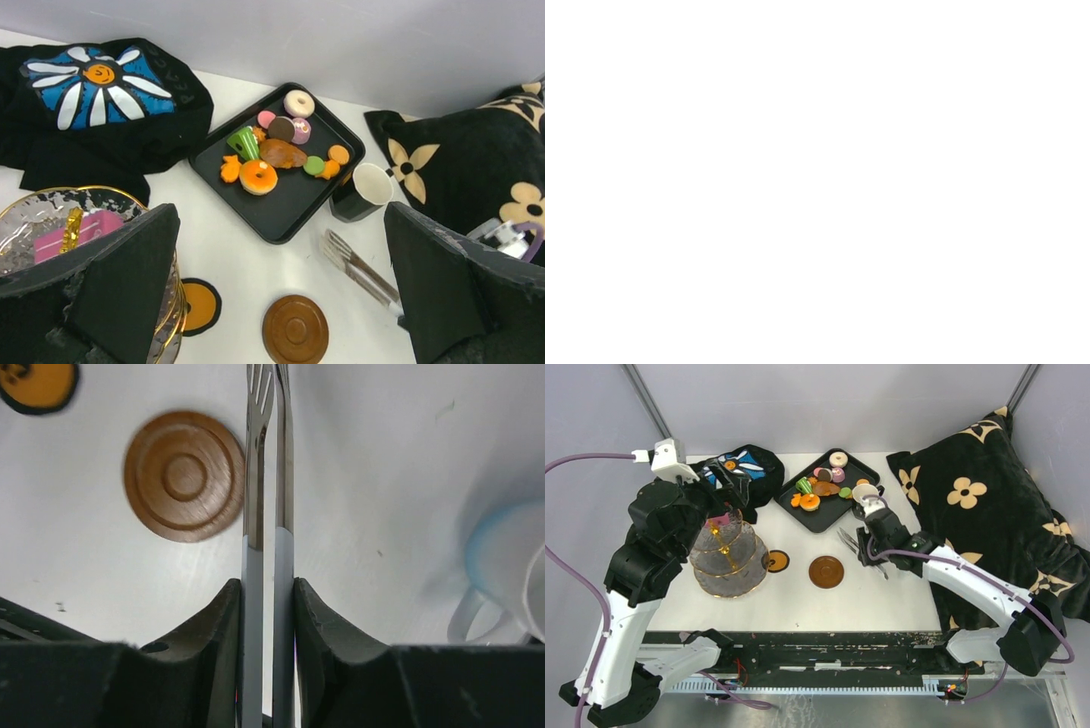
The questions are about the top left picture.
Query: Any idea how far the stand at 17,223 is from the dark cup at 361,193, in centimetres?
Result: Around 47.7 cm.
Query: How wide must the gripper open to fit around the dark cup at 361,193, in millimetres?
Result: Roughly 72 mm.
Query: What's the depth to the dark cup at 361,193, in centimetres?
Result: The depth is 61.7 cm.
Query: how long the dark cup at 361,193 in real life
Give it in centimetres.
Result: Estimated 12.7 cm.
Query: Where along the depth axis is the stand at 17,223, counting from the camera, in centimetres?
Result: It's 29.1 cm away.
